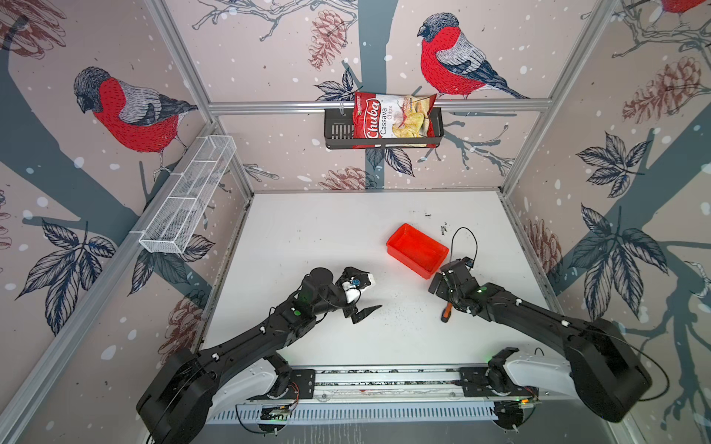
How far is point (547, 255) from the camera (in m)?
1.004
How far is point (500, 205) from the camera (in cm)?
118.1
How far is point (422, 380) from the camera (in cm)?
76.3
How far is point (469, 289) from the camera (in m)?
0.686
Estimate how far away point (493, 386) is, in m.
0.715
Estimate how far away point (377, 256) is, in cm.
101.6
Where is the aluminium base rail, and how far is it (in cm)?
(350, 385), 75.7 cm
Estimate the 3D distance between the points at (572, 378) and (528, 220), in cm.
78.0
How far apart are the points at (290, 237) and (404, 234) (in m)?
0.454
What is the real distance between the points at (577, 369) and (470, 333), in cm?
44.0
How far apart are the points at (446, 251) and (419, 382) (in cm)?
41.9
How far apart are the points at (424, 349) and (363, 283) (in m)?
0.355
